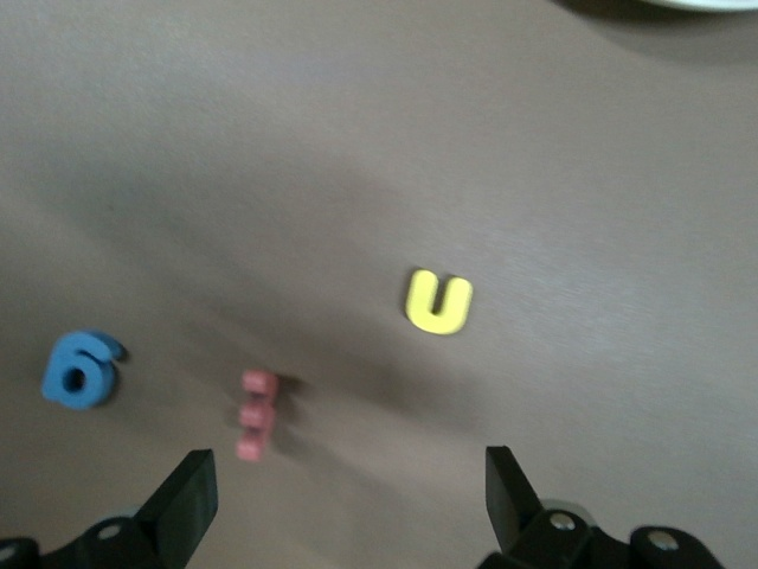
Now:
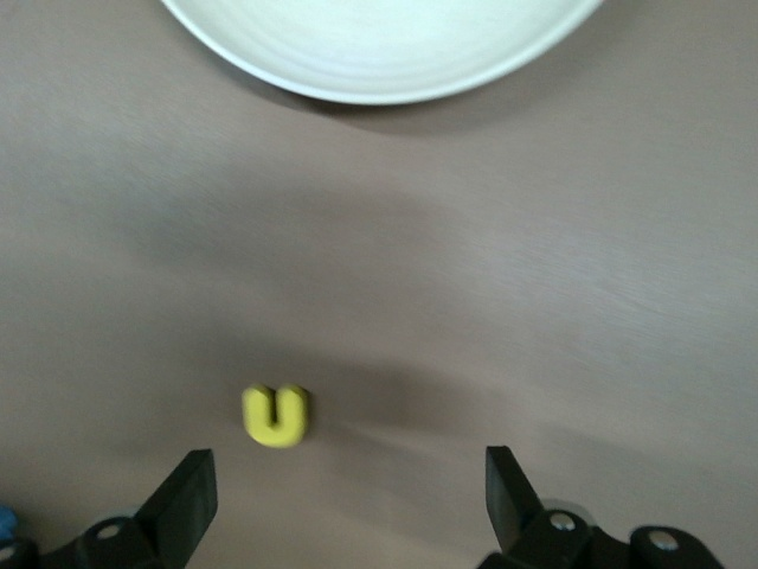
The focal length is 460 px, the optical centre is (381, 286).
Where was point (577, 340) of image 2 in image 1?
[743, 297]
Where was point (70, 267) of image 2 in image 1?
[255, 96]
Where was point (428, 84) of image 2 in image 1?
out of view
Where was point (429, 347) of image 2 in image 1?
[603, 270]
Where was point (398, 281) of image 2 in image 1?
[593, 197]
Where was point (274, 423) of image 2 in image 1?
[433, 310]
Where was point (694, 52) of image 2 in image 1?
out of view
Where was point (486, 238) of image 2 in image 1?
[687, 177]
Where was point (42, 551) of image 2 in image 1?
on the gripper
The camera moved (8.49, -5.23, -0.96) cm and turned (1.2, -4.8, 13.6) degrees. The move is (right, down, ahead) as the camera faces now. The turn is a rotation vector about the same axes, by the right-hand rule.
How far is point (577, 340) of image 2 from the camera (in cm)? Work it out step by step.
Match in image 1: (743, 297)
Lens distortion: small
Without the rotation = (743, 297) rotated by (-1.2, 4.8, -13.6) degrees = (802, 211)
Disparity in x = 802 - 577 = 225 px
Pixels from centre = 802 - 381 = 421 px
Depth = (focal length * move right - pixels from centre * move ahead) / disparity = (460 * 8.49 - 421 * (-0.96)) / 225 = (3905.4 - (-404.16)) / 225 = 4309.56 / 225 = 19.2 cm
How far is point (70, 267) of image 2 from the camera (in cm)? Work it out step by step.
Match in image 1: (255, 96)
Lens distortion: small
Without the rotation = (255, 96) rotated by (-1.2, 4.8, -13.6) degrees = (258, 141)
Disparity in x = 258 - 70 = 188 px
Pixels from centre = 258 - 381 = -123 px
Depth = (focal length * move right - pixels from centre * move ahead) / disparity = (460 * 8.49 - (-123) * (-0.96)) / 188 = (3905.4 - 118.08) / 188 = 3787.32 / 188 = 20.1 cm
